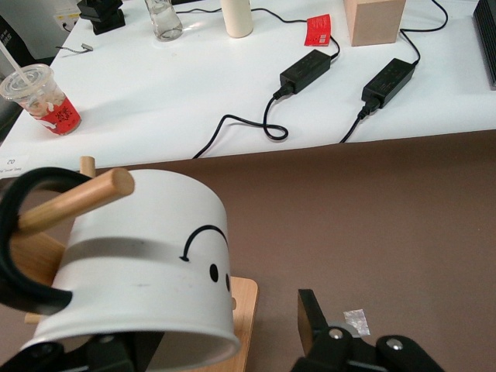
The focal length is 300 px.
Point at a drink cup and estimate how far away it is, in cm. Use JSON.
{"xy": [42, 97], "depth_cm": 56.4}
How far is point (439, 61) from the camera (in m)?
0.60
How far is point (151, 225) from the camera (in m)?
0.14
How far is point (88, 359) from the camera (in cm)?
9.9
